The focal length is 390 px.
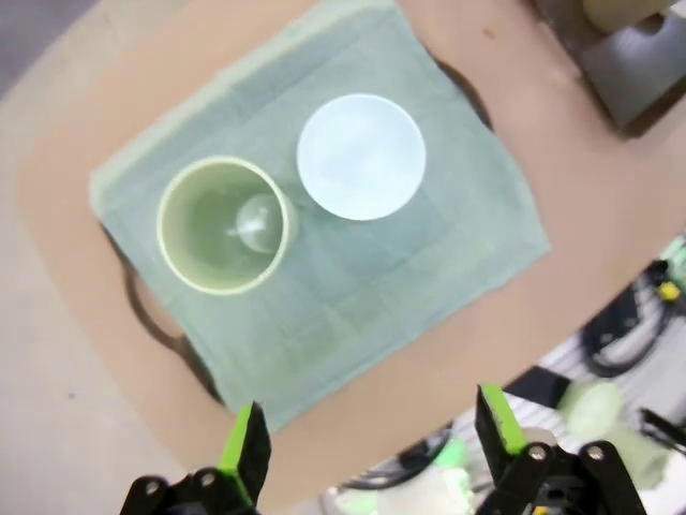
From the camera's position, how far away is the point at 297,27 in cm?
36.6

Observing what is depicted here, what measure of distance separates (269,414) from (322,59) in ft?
1.29

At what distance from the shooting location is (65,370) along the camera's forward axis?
115.2 cm

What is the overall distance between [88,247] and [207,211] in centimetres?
21.4

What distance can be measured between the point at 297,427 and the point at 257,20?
0.47m

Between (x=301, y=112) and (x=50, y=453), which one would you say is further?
(x=50, y=453)

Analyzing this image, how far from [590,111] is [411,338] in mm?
351

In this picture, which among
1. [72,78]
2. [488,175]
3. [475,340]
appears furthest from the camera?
[72,78]

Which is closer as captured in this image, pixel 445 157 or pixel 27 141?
pixel 445 157

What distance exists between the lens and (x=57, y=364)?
1.15m

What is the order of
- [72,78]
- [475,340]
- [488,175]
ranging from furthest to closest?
[72,78] → [475,340] → [488,175]

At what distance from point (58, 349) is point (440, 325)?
1383mm

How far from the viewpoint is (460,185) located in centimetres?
38.4

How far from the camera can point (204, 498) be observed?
0.08m

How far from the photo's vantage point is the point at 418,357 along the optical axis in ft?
1.38

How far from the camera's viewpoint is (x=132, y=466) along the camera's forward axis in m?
1.20

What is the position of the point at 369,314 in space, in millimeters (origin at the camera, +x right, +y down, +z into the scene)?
(28, 51, 389)

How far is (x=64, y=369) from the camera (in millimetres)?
1152

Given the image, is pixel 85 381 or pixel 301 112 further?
pixel 85 381

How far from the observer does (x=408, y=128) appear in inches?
13.06

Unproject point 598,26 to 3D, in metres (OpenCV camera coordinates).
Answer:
(0.334, -0.308, 0.358)

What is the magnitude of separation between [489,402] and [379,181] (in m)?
0.25

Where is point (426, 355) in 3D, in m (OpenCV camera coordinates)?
(0.094, 0.102, 0.419)
